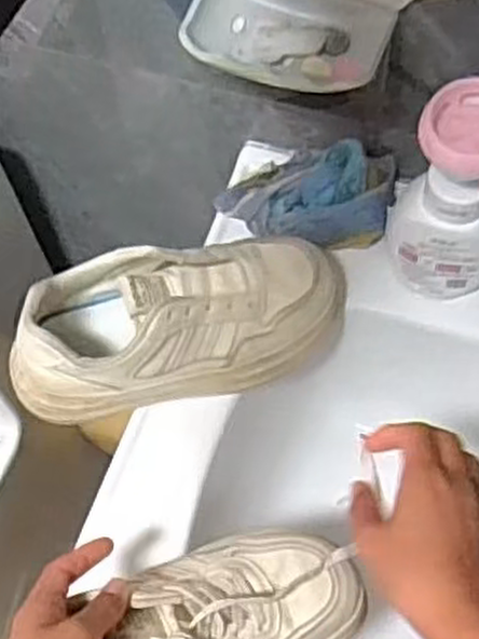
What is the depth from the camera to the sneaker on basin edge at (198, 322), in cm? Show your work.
Opposite edges: (9, 356), (345, 286)
True span across the line of sight ≈ 24.4 cm
Span in the image = √((345 - 9)² + (356 - 286)²) = 343 px
Focal length ≈ 840 px
Depth = focal length · true span / span in the image = 840 · 24.4 / 343 = 59.8 cm
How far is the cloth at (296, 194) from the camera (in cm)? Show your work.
Opposite edges: (218, 198), (386, 226)
True span across the line of sight ≈ 13.1 cm
Span in the image = √((386 - 218)² + (226 - 198)²) = 170 px
Depth = focal length · true span / span in the image = 840 · 13.1 / 170 = 64.7 cm
